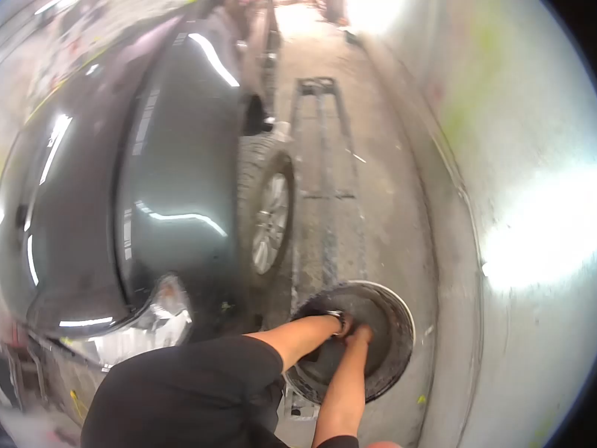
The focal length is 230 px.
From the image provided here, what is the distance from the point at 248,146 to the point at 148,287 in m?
0.586

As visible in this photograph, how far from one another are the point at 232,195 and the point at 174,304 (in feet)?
0.913

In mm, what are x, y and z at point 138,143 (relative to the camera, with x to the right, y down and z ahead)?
(-271, -143, 307)

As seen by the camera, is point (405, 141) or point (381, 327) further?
point (405, 141)

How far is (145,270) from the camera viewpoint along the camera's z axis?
0.317 meters

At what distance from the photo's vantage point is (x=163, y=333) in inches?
17.90

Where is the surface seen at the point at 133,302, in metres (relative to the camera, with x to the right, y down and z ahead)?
(-0.275, 0.135, 0.296)

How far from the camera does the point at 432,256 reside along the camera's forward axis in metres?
1.153

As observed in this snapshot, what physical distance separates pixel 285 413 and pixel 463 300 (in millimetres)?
867

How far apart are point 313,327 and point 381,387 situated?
0.779ft

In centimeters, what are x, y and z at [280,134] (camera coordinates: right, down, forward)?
(-12.0, -64.6, 155.9)

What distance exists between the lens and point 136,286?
30.1 cm

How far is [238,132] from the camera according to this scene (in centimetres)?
49.7

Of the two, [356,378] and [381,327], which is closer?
[356,378]

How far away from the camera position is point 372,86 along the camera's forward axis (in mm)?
1535

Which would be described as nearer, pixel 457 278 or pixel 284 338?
pixel 284 338

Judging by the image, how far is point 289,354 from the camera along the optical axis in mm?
300

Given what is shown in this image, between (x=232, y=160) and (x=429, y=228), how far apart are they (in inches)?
47.13

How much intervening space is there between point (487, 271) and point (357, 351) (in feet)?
1.980

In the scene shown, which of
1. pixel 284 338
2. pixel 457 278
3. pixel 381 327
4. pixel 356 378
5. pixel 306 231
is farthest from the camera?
pixel 306 231

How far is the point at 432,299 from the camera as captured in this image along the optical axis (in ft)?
3.542

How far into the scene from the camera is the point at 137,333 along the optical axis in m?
0.384

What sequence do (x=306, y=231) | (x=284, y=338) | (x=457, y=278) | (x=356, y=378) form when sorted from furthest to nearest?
(x=306, y=231)
(x=457, y=278)
(x=356, y=378)
(x=284, y=338)
